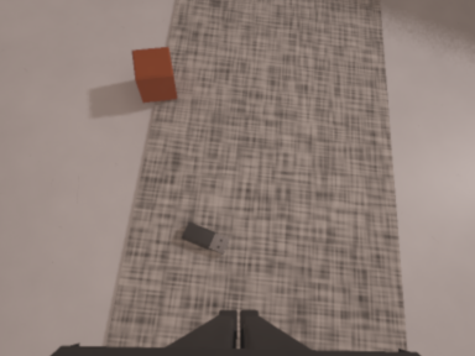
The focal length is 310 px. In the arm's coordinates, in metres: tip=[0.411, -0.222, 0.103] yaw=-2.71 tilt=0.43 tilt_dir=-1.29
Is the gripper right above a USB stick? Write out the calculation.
USB stick: at (204, 237)
Where the gripper would land: (229, 317)
Gap right in the picture ≈ -0.020 m
Gap up in the picture ≈ 0.057 m
Picture right, in the arm's axes = (cos(yaw), sin(yaw)) = (cos(-2.71), sin(-2.71)) = (-0.908, -0.418)
Picture up, in the arm's axes = (-sin(yaw), cos(yaw)) = (0.418, -0.908)
Move = gap right × picture right + gap up × picture up = -0.020 × (-0.908, -0.418) + 0.057 × (0.418, -0.908) = (0.042, -0.043) m
New position = tip + move = (0.411, -0.222) + (0.042, -0.043) = (0.453, -0.265) m
Distance to move = √(0.042² + (-0.043)²) = 0.060 m
Lined up (within 0.02 m)? 0.060 ≥ 0.02, so no
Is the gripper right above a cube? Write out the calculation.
Cube: at (154, 74)
Where the gripper would land: (229, 317)
Gap right in the picture ≈ -0.066 m
Gap up in the picture ≈ 0.182 m
Picture right, in the arm's axes = (cos(yaw), sin(yaw)) = (cos(-2.71), sin(-2.71)) = (-0.908, -0.418)
Picture up, in the arm's axes = (-sin(yaw), cos(yaw)) = (0.418, -0.908)
Move = gap right × picture right + gap up × picture up = -0.066 × (-0.908, -0.418) + 0.182 × (0.418, -0.908) = (0.136, -0.138) m
New position = tip + move = (0.411, -0.222) + (0.136, -0.138) = (0.547, -0.360) m
Distance to move = √(0.136² + (-0.138)²) = 0.194 m
Lined up (within 0.02 m)? 0.194 ≥ 0.02, so no
